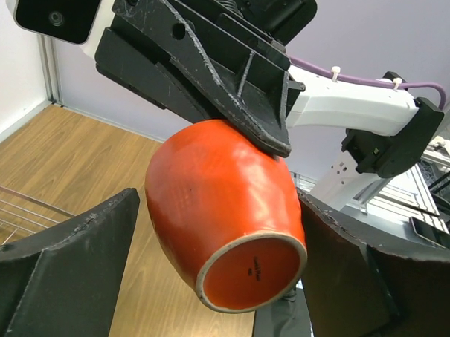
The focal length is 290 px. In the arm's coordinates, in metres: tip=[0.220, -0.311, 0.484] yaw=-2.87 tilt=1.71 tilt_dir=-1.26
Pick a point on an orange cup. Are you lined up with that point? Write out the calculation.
Orange cup: at (222, 200)
Going straight down, the gripper lands at: (211, 195)
Gap right in the image ≈ -0.004 m
Gap up in the image ≈ -0.038 m
Image right, in the arm's axes = (cos(yaw), sin(yaw)) = (cos(-2.87), sin(-2.87)) = (-0.963, -0.268)
Image up, in the arm's axes = (-sin(yaw), cos(yaw)) = (0.268, -0.963)
Move = gap right × image right + gap up × image up = -0.004 × (-0.963, -0.268) + (-0.038) × (0.268, -0.963) = (-0.006, 0.038) m
Goal = tip + move = (0.220, -0.311) + (-0.006, 0.038) = (0.214, -0.273) m
Distance to move = √((-0.006)² + 0.038²) = 0.038 m
Lined up (within 0.02 m)? 0.038 ≥ 0.02, so no
